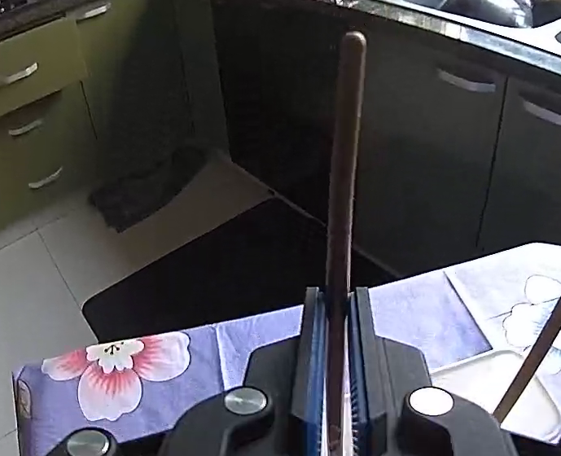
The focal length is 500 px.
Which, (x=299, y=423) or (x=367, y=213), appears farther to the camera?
(x=367, y=213)

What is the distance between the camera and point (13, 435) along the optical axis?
1149mm

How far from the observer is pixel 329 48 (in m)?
1.13

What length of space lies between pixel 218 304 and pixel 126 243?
0.47 metres

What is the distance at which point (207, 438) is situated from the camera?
0.07 m

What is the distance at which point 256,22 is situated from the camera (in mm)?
1314

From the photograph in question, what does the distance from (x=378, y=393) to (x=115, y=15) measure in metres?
1.73

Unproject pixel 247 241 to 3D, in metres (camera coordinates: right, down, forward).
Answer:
(-0.110, 0.044, 1.646)

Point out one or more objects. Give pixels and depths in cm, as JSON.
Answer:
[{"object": "shared floral tablecloth", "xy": [190, 365], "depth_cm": 46.1}]

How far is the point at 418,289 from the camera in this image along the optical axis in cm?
50.4

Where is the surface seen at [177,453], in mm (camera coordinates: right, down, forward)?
(-16, 35, 71)

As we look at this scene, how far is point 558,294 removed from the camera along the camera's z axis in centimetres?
47.0

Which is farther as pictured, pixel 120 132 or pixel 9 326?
pixel 120 132

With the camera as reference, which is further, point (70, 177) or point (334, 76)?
point (70, 177)

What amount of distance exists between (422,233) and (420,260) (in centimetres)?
9.8

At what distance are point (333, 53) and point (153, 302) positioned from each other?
0.90 meters

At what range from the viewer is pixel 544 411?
228mm

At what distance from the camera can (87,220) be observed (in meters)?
1.82
